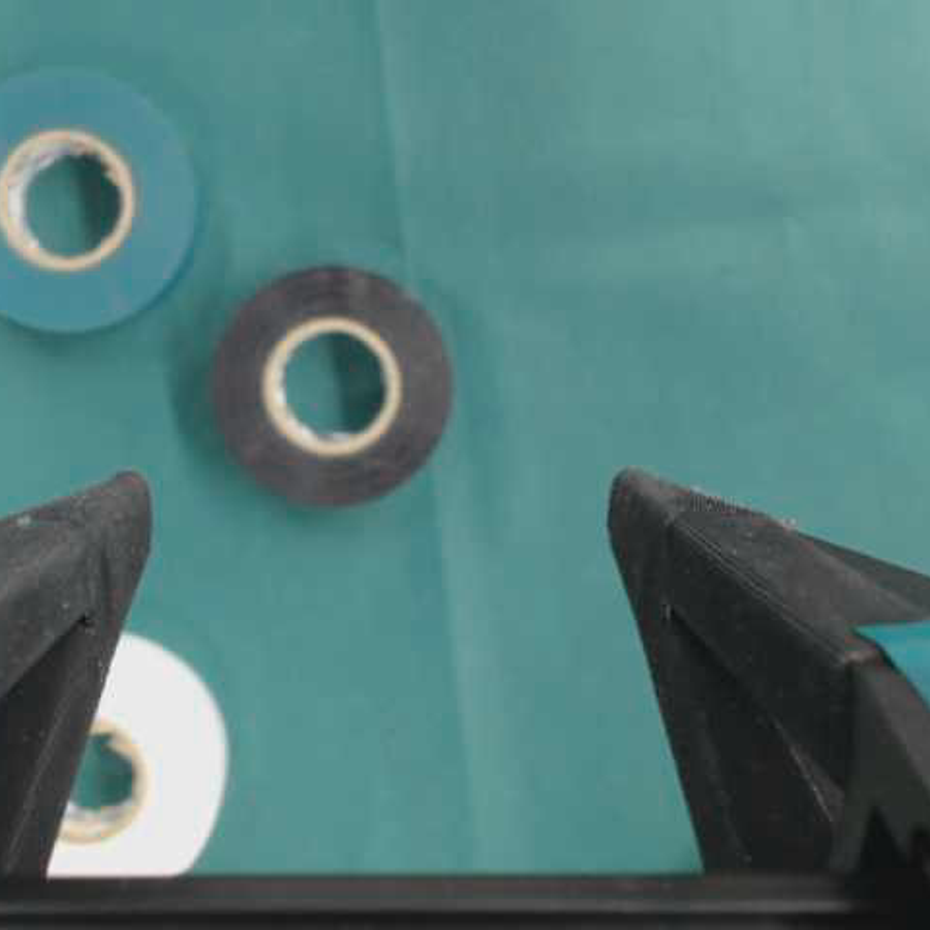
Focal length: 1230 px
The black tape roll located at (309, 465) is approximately 6.6 cm in width.
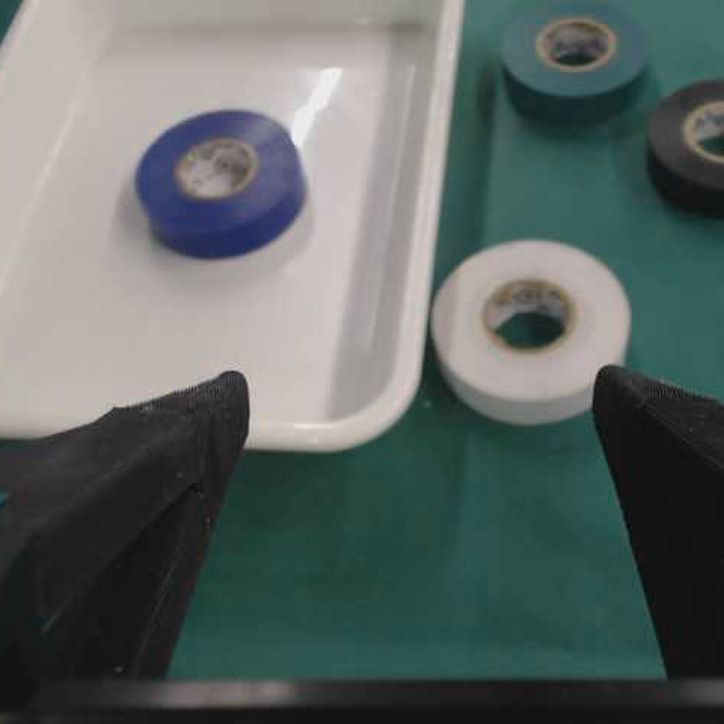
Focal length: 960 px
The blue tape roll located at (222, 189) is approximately 7.1 cm in width.
